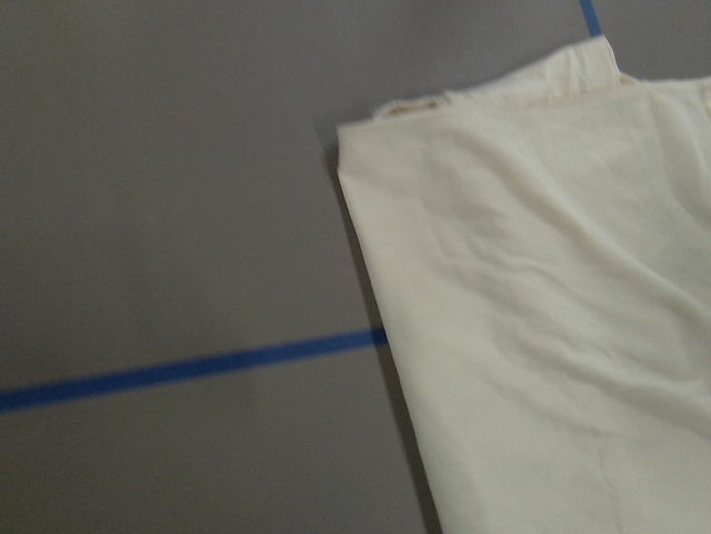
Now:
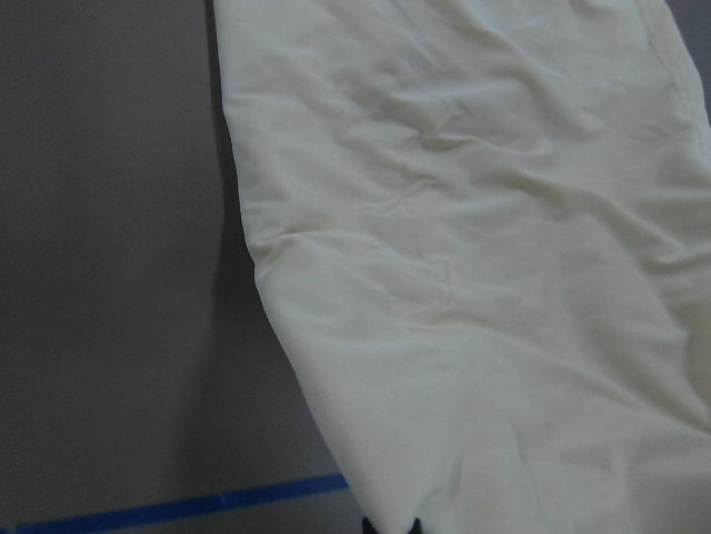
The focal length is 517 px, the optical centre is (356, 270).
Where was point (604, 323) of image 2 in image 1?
out of view
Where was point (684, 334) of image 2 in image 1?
out of view
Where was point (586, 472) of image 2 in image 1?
out of view
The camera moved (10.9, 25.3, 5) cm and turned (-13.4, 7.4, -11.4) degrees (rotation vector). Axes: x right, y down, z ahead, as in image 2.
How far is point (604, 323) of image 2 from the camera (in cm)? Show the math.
Match in image 1: out of view, so can't triangulate
Depth ~ 31.2 cm
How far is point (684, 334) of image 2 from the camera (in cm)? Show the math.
Match in image 1: out of view, so can't triangulate
Depth ~ 32.0 cm
